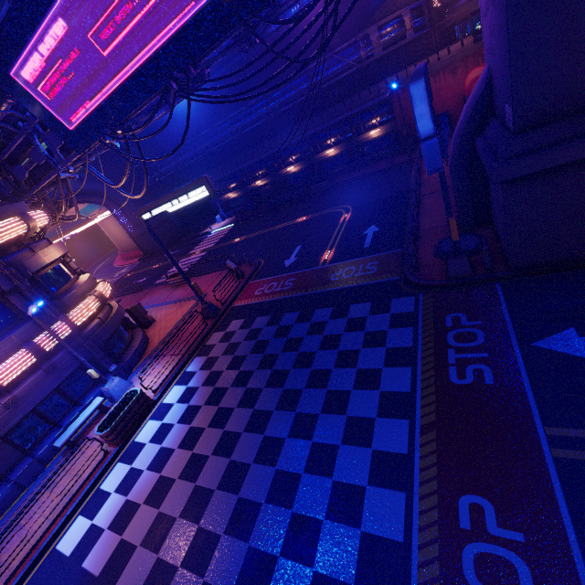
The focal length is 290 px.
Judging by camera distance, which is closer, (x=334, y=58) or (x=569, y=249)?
(x=569, y=249)

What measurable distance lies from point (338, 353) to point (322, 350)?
781 mm

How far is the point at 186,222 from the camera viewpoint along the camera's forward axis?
561 inches

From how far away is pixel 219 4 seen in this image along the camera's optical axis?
9227 millimetres

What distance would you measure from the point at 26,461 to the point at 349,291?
16.3 metres

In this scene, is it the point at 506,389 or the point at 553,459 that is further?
the point at 506,389

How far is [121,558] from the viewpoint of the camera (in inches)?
332

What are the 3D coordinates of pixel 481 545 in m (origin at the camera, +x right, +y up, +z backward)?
(3.58, -4.80, -5.55)

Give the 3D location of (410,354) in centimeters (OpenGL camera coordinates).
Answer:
(395, -206, -976)

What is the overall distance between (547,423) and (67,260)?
23.4 meters

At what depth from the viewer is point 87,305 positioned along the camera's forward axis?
15070 millimetres

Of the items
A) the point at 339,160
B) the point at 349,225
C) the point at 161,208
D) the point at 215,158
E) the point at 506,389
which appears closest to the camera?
the point at 506,389

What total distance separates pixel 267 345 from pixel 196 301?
10081mm

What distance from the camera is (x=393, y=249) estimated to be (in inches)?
616

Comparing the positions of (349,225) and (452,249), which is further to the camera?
(349,225)

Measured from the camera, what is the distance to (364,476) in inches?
291

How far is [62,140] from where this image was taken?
48.0 ft

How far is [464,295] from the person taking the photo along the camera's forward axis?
35.4 feet

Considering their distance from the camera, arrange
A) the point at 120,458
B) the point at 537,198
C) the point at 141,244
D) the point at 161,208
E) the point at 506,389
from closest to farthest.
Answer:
1. the point at 506,389
2. the point at 537,198
3. the point at 120,458
4. the point at 161,208
5. the point at 141,244

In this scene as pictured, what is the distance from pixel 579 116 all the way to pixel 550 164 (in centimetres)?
130

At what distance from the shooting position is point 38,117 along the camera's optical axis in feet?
45.2

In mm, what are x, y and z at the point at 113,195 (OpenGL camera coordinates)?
(-25258, 13760, -41344)

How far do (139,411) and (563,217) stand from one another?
1751cm
